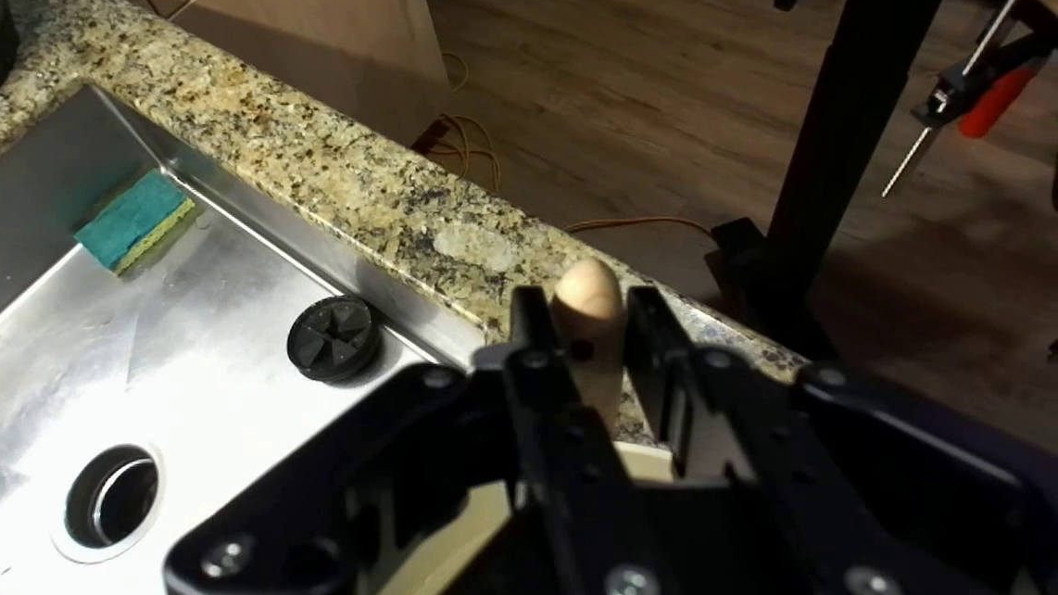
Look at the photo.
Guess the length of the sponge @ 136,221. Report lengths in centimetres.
about 11.4 centimeters
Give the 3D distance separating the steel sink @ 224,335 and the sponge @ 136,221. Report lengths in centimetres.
about 17.6 centimeters
